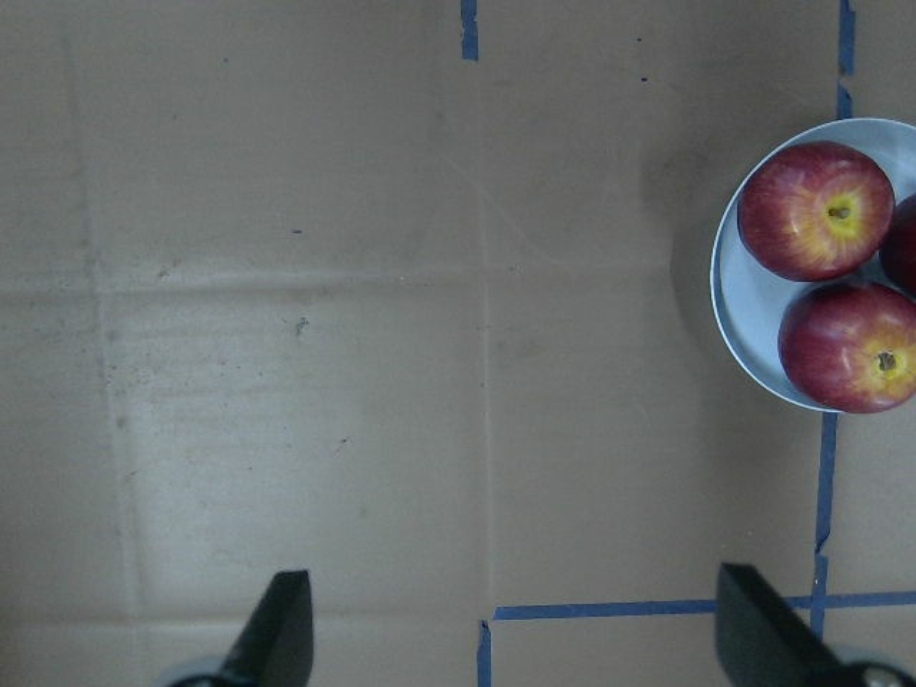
Input: Scanning this image right to left, as in Arabic, would you reach the plate at x=752, y=296 after or before the centre?
[a] after [b] before
Output: b
Input: After flipping this image so left swaps with right, is the streaked apple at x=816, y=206 on the left or right?
[a] right [b] left
Output: b
